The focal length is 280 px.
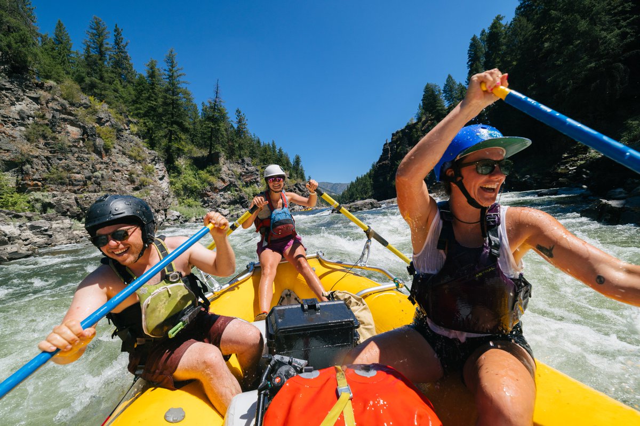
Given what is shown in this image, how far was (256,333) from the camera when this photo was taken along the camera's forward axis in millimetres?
2113

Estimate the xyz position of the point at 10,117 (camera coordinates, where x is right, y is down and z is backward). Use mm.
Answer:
(-18113, -5601, -16438)

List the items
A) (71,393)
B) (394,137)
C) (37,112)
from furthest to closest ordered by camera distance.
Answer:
(394,137)
(37,112)
(71,393)

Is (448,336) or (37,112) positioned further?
(37,112)

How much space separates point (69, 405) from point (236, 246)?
7.60 m

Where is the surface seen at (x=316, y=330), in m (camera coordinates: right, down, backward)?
(-0.02, 0.77, -1.83)

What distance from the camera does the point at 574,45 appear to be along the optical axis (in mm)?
22062

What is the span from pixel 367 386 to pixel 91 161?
77.5 ft

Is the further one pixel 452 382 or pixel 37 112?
pixel 37 112

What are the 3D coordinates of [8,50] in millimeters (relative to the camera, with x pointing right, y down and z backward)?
(-20561, -10730, -18562)

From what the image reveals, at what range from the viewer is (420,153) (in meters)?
1.33

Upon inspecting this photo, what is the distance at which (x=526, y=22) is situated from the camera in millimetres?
34375

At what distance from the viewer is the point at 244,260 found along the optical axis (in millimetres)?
8180

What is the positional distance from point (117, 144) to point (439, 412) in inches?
1130

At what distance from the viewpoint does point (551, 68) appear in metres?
26.8

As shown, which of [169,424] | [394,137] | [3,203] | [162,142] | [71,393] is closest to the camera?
[169,424]

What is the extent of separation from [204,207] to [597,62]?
35.4m

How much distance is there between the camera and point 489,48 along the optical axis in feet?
147

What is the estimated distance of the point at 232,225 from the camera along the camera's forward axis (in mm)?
2787

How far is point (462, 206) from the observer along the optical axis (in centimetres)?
160

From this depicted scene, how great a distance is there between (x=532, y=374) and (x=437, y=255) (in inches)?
26.5

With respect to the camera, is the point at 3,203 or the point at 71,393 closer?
the point at 71,393

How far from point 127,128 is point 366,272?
3006 centimetres
